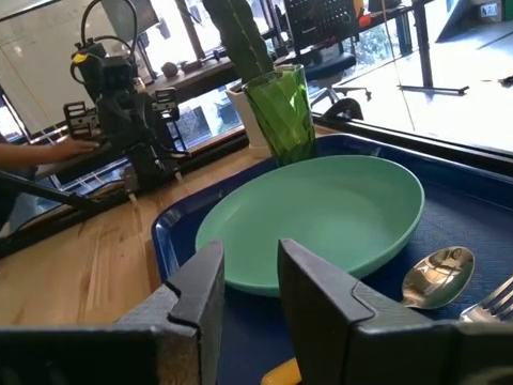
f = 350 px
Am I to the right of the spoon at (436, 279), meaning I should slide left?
no
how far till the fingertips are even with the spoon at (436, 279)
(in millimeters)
It's 129 mm.
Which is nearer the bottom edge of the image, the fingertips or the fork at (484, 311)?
The fork at (484, 311) is closer to the bottom edge than the fingertips.
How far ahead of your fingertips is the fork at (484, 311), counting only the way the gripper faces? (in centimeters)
Something like 11.2 cm.
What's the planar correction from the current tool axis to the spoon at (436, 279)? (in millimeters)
Move 157 mm right and 99 mm down.
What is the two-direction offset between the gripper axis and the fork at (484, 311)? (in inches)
Move 7.3 in right and 4.5 in down.
